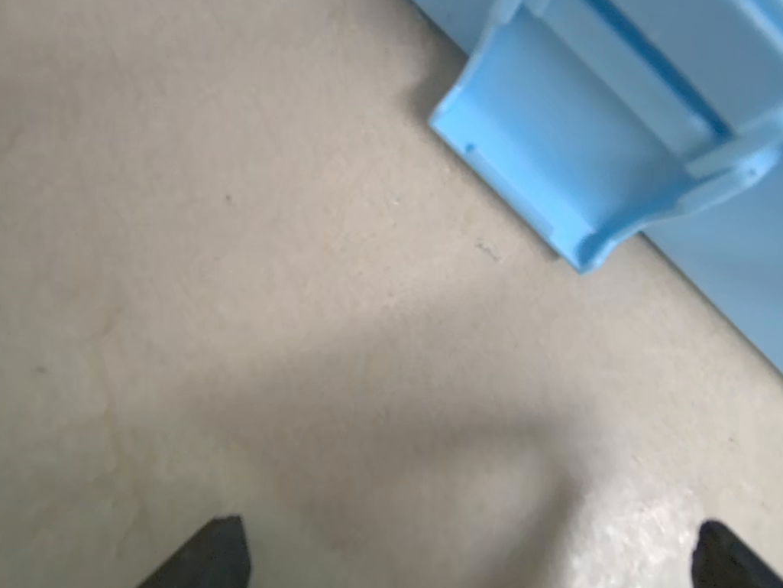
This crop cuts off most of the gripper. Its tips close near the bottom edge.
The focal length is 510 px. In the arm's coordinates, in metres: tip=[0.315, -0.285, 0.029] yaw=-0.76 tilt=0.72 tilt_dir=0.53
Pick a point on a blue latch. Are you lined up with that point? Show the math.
Blue latch: at (626, 108)
Spot straight below the gripper: (449, 537)
Error right in the picture ≈ 0.022 m
Error up in the picture ≈ 0.070 m
Picture right, in the arm's axes = (cos(yaw), sin(yaw)) = (cos(-0.76), sin(-0.76)) = (0.725, -0.689)
Picture up, in the arm's axes = (-sin(yaw), cos(yaw)) = (0.689, 0.725)
Move = error right × picture right + error up × picture up = 0.022 × (0.725, -0.689) + 0.070 × (0.689, 0.725) = (0.064, 0.036) m
New position = tip + move = (0.315, -0.285) + (0.064, 0.036) = (0.379, -0.249) m
Distance to move = √(0.064² + 0.036²) = 0.073 m
Lined up (within 0.02 m)? 0.073 ≥ 0.02, so no
